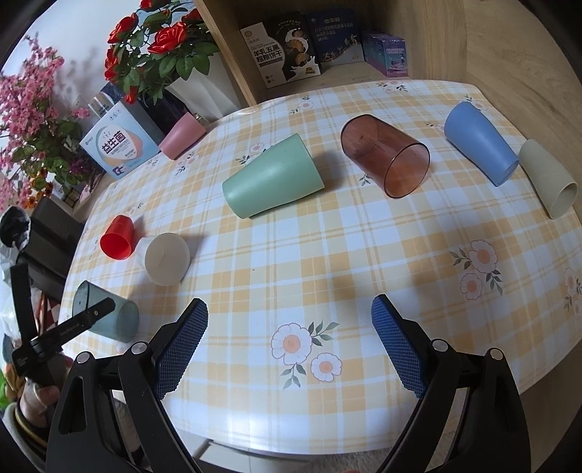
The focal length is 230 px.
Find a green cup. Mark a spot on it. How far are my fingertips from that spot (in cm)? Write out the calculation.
Where the fingertips would meet: at (288, 304), depth ≈ 12.9 cm
Green cup: at (283, 174), depth ≈ 22.6 cm
Forward = object depth - fingertip depth = 22.6 - 12.9 = 9.7 cm
Right of the fingertips ≈ -0.4 cm
Down from the fingertips ≈ -10.6 cm
Total distance = √(forward² + right² + down²) = √(9.7² + (-0.4)² + (-10.6)²) = 14.4 cm
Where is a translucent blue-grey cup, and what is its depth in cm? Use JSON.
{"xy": [118, 326], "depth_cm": 22.7}
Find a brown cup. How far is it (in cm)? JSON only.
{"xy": [391, 156], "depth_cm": 18.4}
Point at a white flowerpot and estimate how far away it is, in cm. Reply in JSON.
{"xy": [209, 96], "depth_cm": 40.7}
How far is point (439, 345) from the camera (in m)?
0.066
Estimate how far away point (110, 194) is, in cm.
54.9
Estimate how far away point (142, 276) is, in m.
0.298
